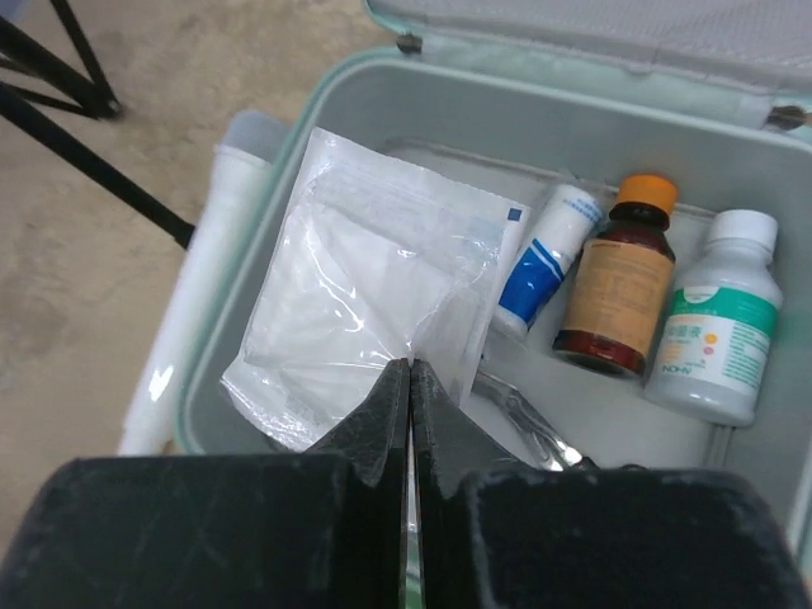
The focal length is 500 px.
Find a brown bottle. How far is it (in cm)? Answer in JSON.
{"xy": [618, 282], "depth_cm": 23.4}
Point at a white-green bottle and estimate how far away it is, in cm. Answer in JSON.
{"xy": [711, 324], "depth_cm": 22.2}
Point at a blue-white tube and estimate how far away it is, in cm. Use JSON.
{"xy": [543, 263], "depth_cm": 25.6}
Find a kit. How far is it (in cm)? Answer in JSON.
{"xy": [229, 336], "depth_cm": 23.9}
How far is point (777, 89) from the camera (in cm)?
19.9
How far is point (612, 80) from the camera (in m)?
0.218
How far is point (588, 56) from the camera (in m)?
0.218
